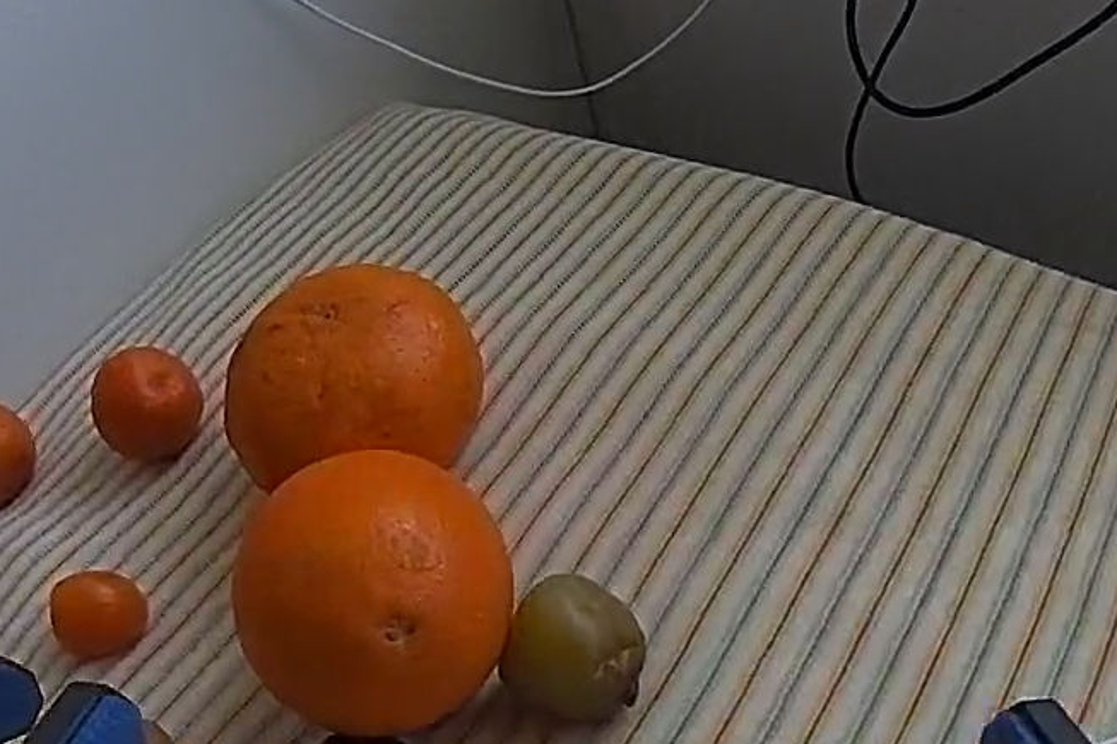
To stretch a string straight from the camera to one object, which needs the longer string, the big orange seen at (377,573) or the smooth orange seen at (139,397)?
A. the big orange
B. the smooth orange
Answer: B.
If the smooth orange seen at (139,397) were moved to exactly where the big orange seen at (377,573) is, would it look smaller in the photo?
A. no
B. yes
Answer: A.
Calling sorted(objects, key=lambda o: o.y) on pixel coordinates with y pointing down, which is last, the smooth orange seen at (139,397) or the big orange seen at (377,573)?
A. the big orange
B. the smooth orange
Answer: A.
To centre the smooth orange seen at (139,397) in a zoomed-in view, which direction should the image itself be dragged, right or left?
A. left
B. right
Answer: B.
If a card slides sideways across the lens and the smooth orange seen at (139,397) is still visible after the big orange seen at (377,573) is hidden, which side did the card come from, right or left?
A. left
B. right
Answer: B.
